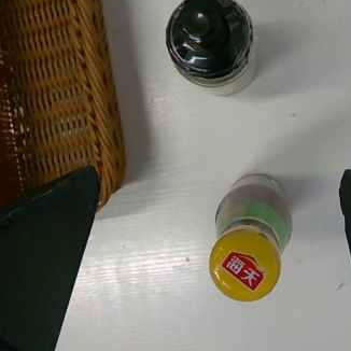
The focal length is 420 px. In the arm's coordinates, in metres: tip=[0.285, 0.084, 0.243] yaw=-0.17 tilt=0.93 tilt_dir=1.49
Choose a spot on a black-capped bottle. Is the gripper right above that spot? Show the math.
Black-capped bottle: pixel (209, 40)
Where the gripper would land: (260, 159)
Error right in the image ≈ -0.022 m
Error up in the image ≈ 0.075 m
Image right, in the arm's axes = (cos(yaw), sin(yaw)) = (cos(-0.17), sin(-0.17)) = (0.986, -0.169)
Image up, in the arm's axes = (-sin(yaw), cos(yaw)) = (0.169, 0.986)
Move = error right × image right + error up × image up = -0.022 × (0.986, -0.169) + 0.075 × (0.169, 0.986) = (-0.009, 0.078) m
Goal = tip + move = (0.285, 0.084) + (-0.009, 0.078) = (0.276, 0.162) m
Distance to move = √((-0.009)² + 0.078²) = 0.079 m
Lined up (within 0.02 m)? 0.079 ≥ 0.02, so no
